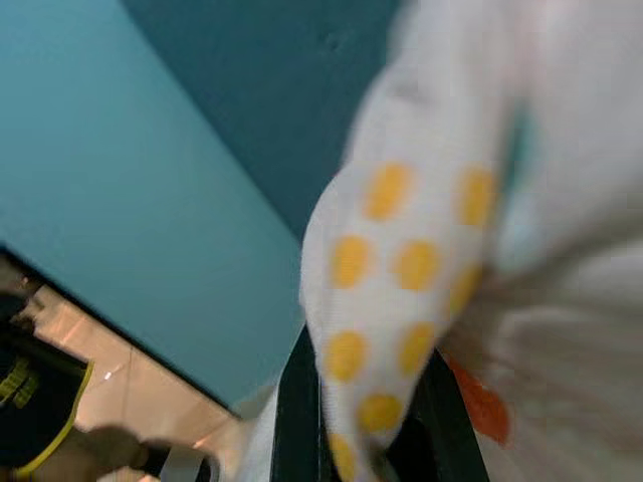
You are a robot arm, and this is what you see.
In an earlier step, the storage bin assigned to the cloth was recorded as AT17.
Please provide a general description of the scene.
A pale cloth with colored markings fills much of the right side of the view, close to the camera, with dark gripper parts at the bottom. Behind it are flat blue-green surfaces, and a tiled floor is visible in the lower left along with a dark item that has yellow edging. The image is somewhat blurred.
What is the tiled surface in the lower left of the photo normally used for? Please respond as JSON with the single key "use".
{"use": "walking and standing on"}
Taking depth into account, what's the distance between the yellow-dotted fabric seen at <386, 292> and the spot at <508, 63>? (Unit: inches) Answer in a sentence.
From the yellow-dotted fabric seen at <386, 292> to the spot at <508, 63> it is 1.7 inches.
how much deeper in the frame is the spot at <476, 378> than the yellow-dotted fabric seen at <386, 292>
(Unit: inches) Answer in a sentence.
Along the depth axis, the spot at <476, 378> lies beyond the yellow-dotted fabric seen at <386, 292> by 1.5 inches.
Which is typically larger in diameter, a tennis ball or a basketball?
A basketball is typically larger in diameter than a tennis ball.
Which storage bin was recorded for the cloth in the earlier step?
Bin AT17
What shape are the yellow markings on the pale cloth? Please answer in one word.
Round
